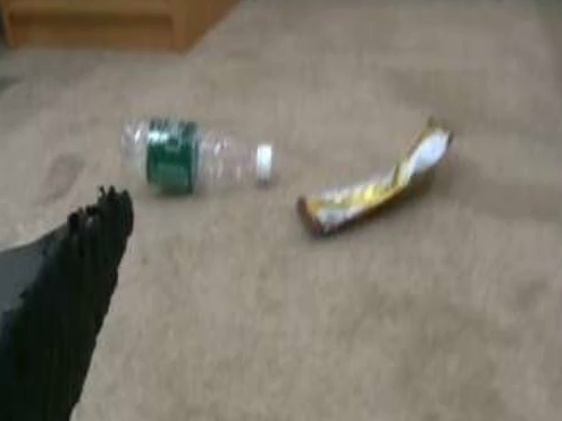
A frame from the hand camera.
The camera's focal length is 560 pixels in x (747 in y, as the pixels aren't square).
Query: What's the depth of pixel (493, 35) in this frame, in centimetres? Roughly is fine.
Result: 104 cm
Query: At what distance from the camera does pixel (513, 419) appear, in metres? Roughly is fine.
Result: 0.41 m
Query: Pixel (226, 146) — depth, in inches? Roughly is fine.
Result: 27 in
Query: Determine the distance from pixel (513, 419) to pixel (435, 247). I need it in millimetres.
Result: 189 mm
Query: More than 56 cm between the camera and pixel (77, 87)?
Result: Yep
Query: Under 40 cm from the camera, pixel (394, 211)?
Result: Nope
